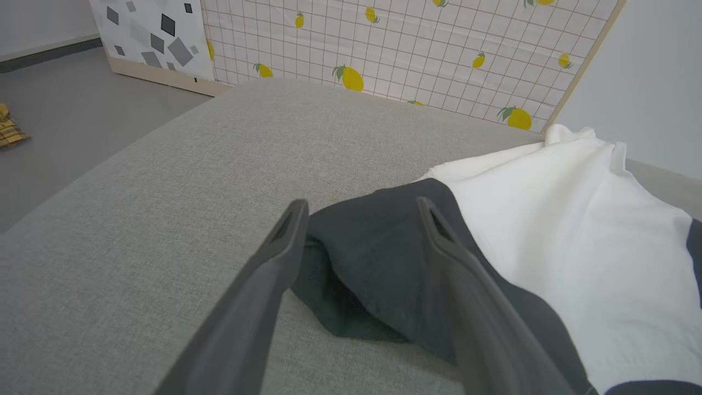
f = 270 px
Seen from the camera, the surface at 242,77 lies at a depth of 1.00 m.
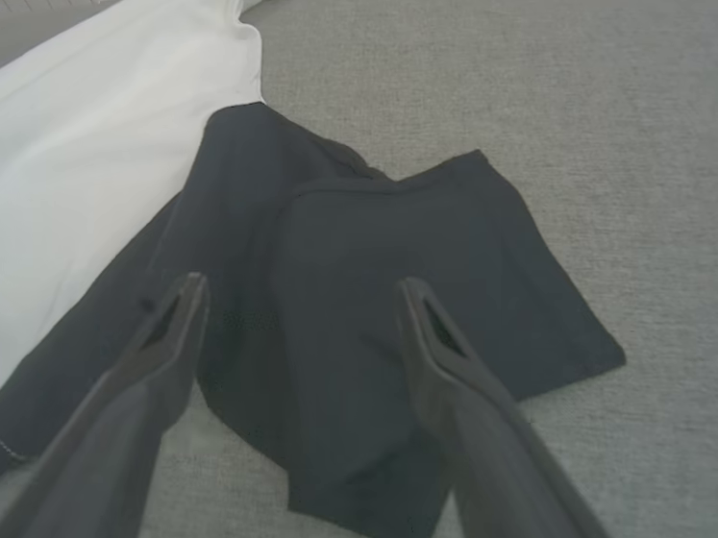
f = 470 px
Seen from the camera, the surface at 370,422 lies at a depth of 0.17 m.
